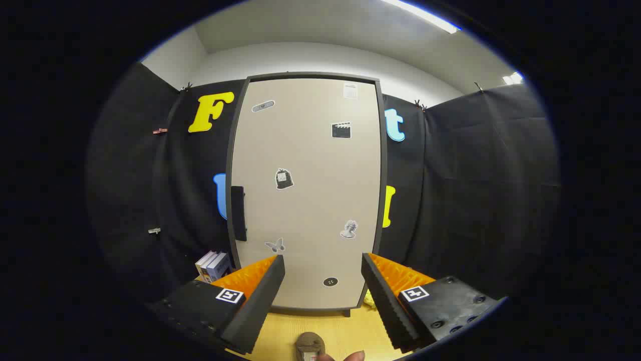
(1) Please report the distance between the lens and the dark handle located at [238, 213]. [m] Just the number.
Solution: 0.342
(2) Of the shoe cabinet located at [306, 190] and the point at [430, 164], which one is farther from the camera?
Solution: point at [430, 164]
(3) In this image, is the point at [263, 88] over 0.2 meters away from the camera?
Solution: Yes
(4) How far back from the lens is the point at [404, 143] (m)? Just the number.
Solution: 0.973
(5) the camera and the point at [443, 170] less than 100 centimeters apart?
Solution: Yes
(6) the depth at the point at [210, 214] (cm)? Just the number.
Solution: 77.4
